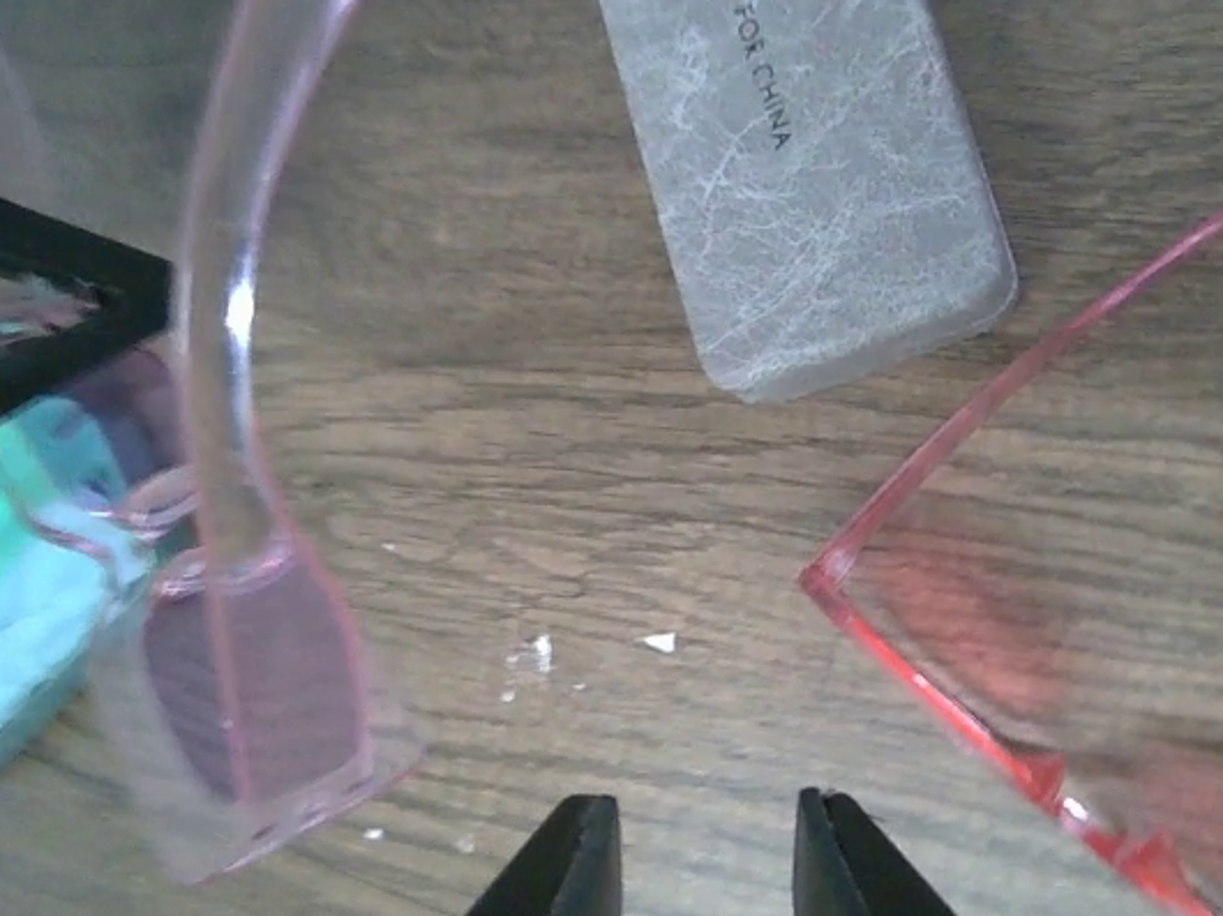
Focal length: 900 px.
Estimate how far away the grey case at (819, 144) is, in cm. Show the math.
Physical size ~ 6.6 cm
Endpoints: (653, 194), (960, 103)
Size in pixels = sqrt((960 - 653)**2 + (194 - 103)**2) = 320 px
Distance = focal length * physical size / size in pixels = 900 * 6.6 / 320 = 18.6 cm
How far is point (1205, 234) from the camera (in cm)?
18.7
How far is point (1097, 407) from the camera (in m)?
0.20
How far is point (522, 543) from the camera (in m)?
0.25
